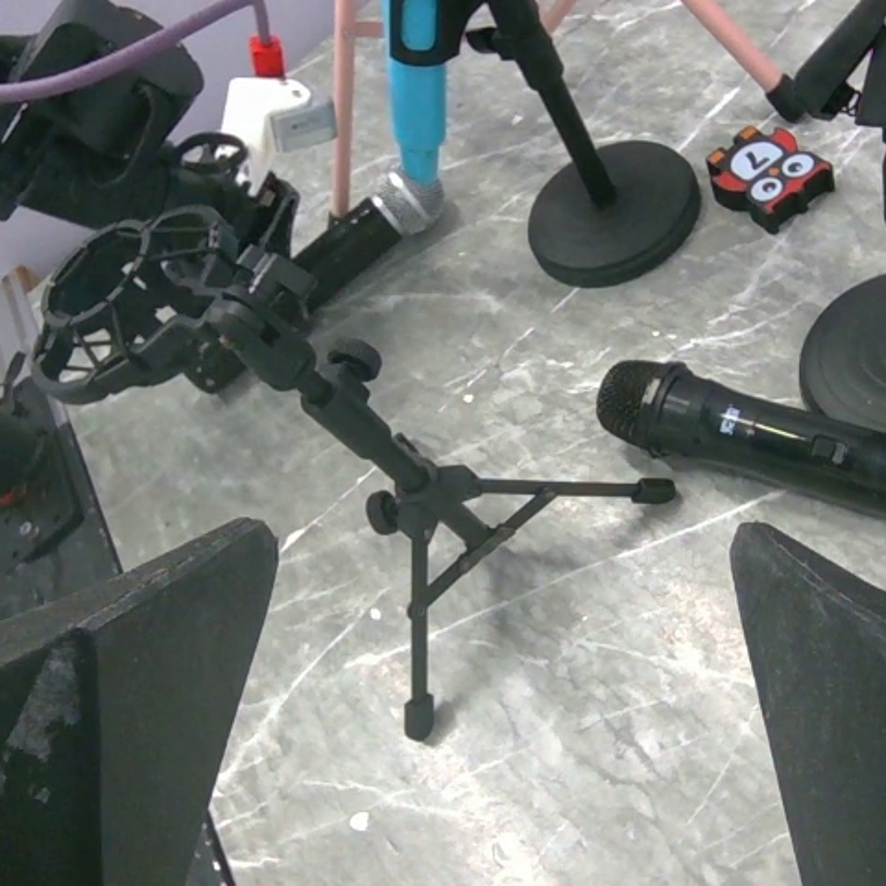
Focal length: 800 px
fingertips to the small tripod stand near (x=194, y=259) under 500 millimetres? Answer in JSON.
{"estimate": true}
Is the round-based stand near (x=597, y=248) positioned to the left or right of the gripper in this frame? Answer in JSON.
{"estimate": "right"}
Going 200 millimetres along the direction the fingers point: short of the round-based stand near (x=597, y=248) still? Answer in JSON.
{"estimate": true}
